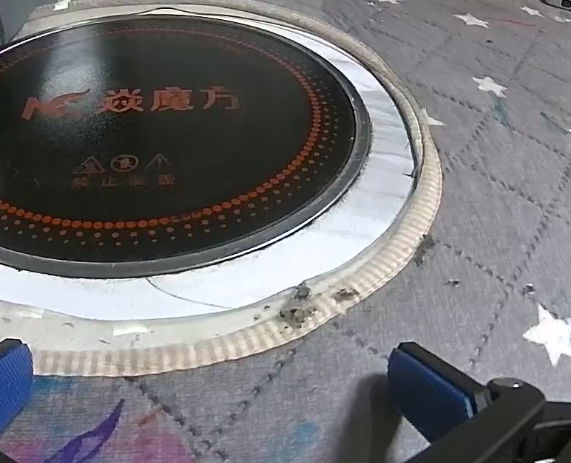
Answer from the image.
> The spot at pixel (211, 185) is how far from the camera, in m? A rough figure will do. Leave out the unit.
0.22
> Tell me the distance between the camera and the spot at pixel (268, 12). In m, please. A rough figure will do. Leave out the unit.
0.36
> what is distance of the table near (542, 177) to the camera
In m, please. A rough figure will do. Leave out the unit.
0.25
